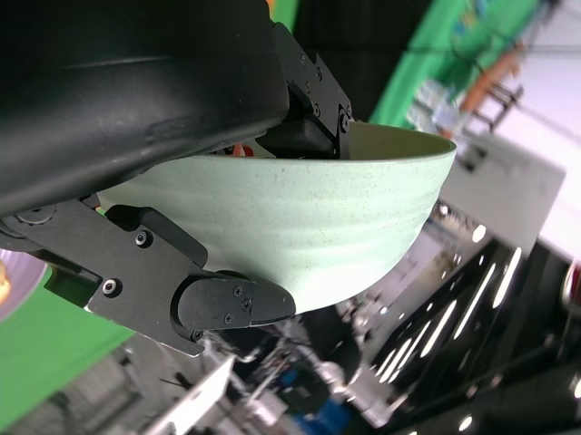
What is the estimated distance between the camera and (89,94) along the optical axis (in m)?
0.060

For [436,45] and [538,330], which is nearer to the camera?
[436,45]

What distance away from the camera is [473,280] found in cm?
487.3

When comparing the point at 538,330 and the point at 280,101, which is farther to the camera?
the point at 538,330

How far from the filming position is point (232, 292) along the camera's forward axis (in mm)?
114

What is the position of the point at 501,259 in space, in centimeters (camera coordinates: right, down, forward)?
(271.8, 54.3, 468.3)

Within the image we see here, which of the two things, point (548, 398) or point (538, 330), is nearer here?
point (548, 398)

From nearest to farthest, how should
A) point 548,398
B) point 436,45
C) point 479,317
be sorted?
point 436,45
point 548,398
point 479,317

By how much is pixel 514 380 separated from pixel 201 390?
3850 millimetres

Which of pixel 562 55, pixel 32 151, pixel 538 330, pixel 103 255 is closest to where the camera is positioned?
pixel 32 151

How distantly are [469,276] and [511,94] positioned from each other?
14.588ft

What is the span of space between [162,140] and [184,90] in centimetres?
1.1

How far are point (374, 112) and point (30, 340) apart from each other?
0.746m

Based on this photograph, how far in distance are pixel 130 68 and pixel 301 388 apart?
127.90 inches

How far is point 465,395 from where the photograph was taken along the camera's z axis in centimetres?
435.9

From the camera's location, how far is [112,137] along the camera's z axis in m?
0.063

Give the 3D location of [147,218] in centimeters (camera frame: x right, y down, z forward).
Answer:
(-3.8, 0.0, 9.2)

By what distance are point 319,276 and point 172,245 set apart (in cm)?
6.6

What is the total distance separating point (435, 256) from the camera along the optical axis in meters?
5.158

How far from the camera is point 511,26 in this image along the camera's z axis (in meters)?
1.050

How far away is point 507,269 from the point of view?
460.4 cm

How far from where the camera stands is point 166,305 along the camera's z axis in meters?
0.097

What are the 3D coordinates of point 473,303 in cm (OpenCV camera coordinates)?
(239.3, 114.3, 478.4)
